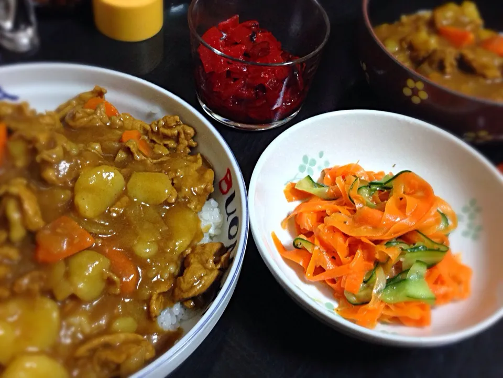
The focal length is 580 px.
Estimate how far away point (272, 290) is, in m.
0.349
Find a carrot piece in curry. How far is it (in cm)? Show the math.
Pixel: (61, 240)
Endpoints: (35, 249), (87, 231)
Span in pixels = sqrt((87 - 35)^2 + (249 - 231)^2) = 55 px
Actual span: about 2.6 cm
Distance from the camera = focal length * actual span / span in pixels = 580 * 2.6 / 55 = 27.4 cm
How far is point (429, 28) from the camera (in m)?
0.431
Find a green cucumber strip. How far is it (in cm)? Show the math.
Pixel: (408, 292)
Endpoints: (381, 293), (432, 292)
Span in pixels = sqrt((432 - 381)^2 + (293 - 292)^2) = 51 px
Actual span: about 2.9 cm
Distance from the camera = focal length * actual span / span in pixels = 580 * 2.9 / 51 = 33.0 cm
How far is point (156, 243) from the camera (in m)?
0.321
